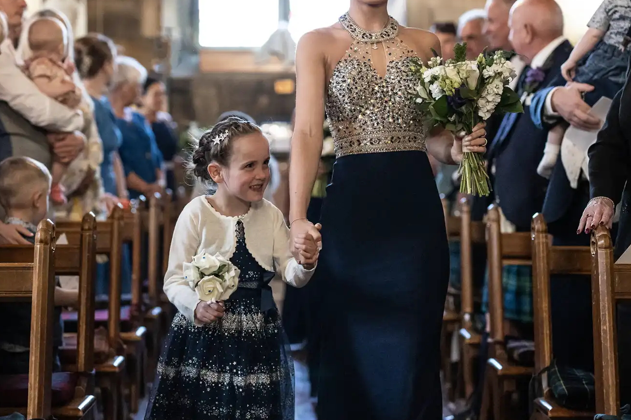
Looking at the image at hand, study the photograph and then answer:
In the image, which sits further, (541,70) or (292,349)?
(292,349)

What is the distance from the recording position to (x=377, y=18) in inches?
130

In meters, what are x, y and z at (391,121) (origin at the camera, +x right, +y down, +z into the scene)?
(0.24, -0.29, 3.23)

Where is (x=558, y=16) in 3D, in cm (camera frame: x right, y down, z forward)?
(124, -99, 516)

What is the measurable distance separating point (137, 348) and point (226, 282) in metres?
2.32

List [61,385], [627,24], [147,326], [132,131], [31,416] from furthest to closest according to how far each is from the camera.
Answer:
[132,131] → [147,326] → [627,24] → [61,385] → [31,416]

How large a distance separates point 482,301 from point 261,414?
9.80ft

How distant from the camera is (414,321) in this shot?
3206 mm

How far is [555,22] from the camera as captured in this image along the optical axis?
16.9 feet

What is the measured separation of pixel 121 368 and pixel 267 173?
59.6 inches

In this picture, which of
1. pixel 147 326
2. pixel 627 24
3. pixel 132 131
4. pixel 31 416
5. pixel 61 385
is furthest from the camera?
pixel 132 131

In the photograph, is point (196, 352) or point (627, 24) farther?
point (627, 24)

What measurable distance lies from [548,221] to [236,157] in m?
1.73

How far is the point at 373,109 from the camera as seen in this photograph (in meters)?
3.23

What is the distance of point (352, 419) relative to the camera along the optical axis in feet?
10.7

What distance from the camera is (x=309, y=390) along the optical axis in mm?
6610

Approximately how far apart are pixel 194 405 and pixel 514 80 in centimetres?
294

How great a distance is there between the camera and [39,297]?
3090 mm

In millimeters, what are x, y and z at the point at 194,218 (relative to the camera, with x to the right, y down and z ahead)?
(-410, 29, 3385)

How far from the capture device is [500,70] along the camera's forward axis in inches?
127

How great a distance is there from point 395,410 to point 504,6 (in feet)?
11.0

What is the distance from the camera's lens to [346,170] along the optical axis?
129 inches

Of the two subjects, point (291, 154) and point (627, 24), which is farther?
point (627, 24)
